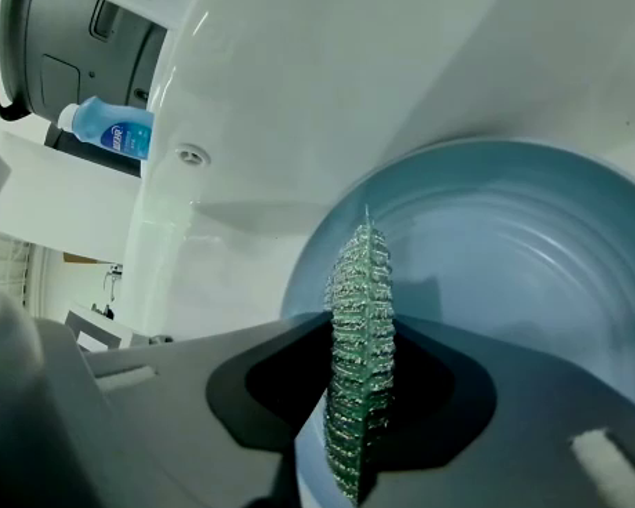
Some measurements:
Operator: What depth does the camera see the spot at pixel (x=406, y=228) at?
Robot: 12 centimetres
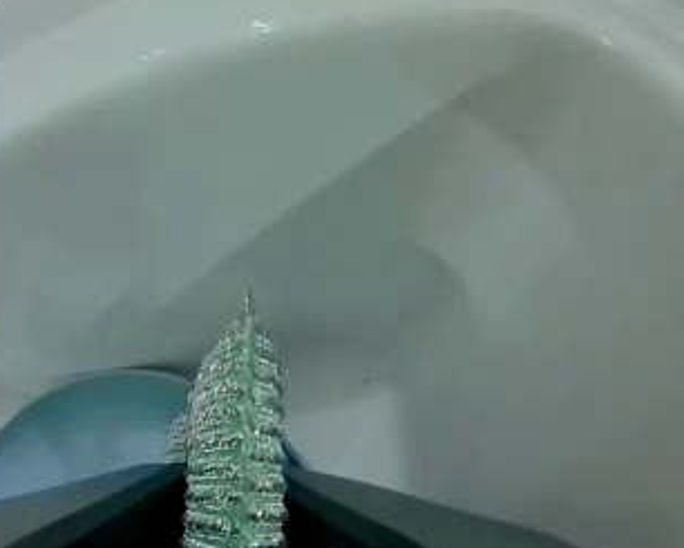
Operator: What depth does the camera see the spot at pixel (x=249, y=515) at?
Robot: 7 centimetres
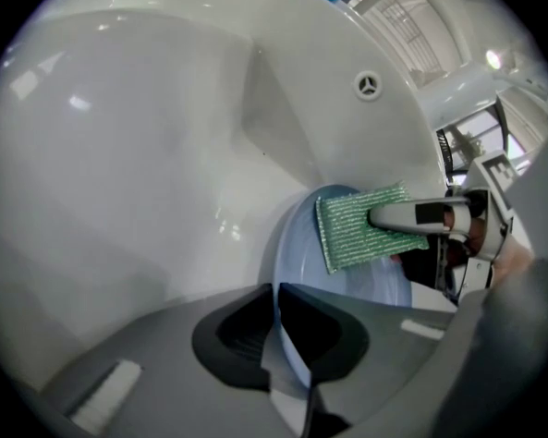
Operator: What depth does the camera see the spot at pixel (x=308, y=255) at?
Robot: 14 centimetres
